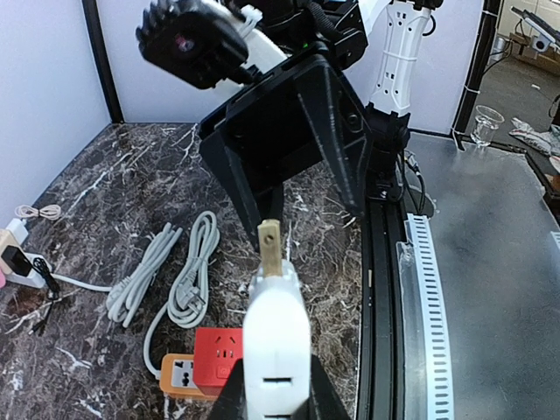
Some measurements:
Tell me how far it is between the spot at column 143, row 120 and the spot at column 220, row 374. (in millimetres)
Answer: 855 millimeters
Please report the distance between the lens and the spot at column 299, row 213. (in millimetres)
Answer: 515 millimeters
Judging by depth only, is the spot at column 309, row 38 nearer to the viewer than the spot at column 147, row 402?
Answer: yep
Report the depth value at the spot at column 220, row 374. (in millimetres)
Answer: 241 millimeters
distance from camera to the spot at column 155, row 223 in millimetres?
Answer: 501 millimeters
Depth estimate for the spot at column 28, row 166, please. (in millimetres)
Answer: 546 millimeters
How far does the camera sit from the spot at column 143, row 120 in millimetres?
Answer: 875 millimeters
